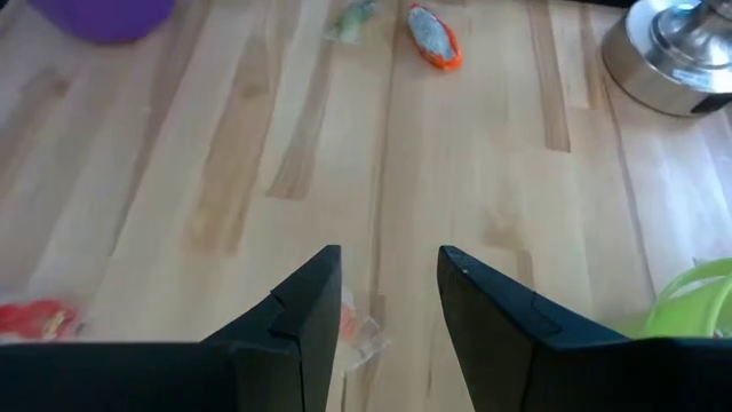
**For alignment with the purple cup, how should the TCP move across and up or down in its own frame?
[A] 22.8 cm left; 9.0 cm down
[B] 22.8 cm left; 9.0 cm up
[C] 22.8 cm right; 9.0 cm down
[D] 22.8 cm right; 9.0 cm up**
[B]

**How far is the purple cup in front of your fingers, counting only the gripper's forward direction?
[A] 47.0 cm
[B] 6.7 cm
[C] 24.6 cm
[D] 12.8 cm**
[C]

